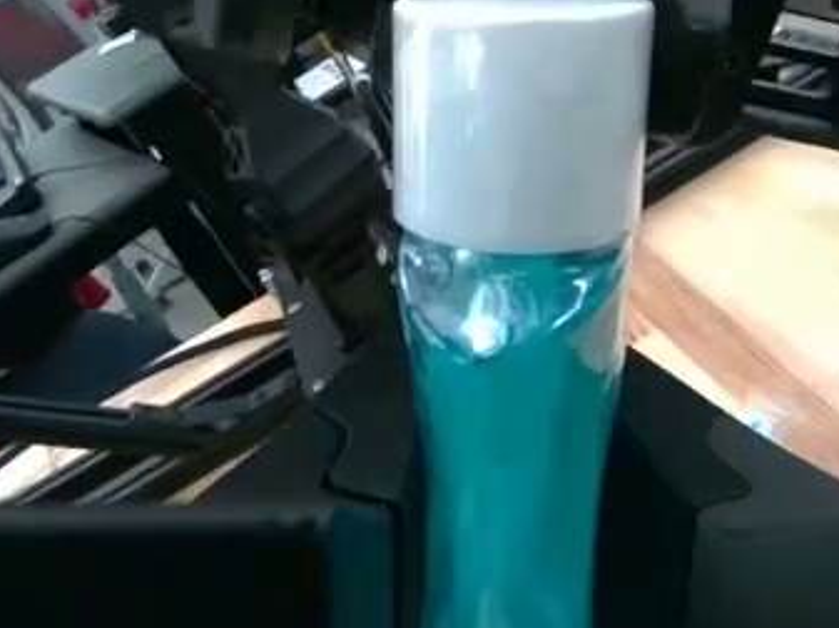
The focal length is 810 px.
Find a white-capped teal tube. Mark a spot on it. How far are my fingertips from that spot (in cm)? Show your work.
Where the fingertips would meet: pixel (491, 339), depth ≈ 10.9 cm
White-capped teal tube: pixel (521, 61), depth ≈ 6.6 cm
Forward = object depth − fingertip depth = 6.6 − 10.9 = -4.3 cm
Right of the fingertips ≈ -0.2 cm
Down from the fingertips ≈ -3.0 cm
Distance = √(forward² + right² + down²) = √((-4.3)² + (-0.2)² + (-3.0)²) = 5.2 cm
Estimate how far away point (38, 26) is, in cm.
234.8
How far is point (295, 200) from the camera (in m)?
0.472
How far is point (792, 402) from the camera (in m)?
0.379
